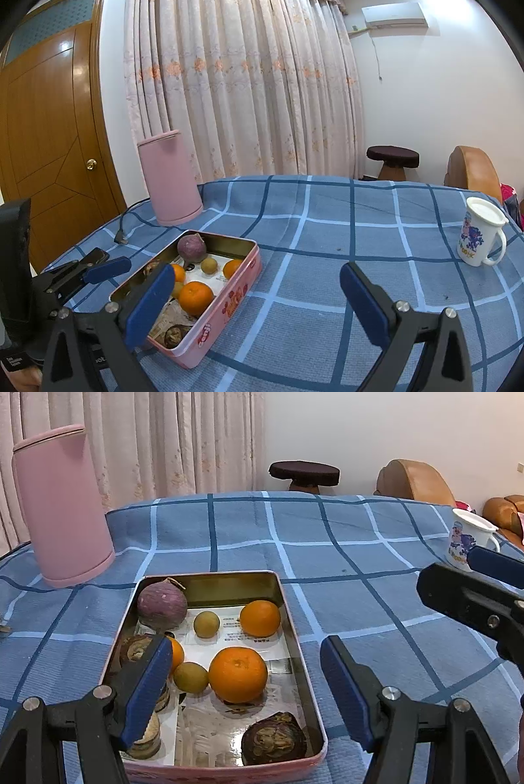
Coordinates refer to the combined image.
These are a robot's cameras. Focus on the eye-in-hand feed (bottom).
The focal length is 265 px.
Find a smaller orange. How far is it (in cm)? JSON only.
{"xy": [261, 618], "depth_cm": 24.6}
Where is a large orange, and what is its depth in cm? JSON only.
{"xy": [237, 674], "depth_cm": 18.2}
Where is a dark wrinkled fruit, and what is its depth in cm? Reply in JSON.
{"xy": [273, 738], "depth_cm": 14.2}
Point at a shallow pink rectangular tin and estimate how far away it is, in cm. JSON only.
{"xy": [225, 774], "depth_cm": 11.6}
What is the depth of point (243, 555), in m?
0.405
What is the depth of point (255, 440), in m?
2.255
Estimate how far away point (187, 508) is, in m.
0.459
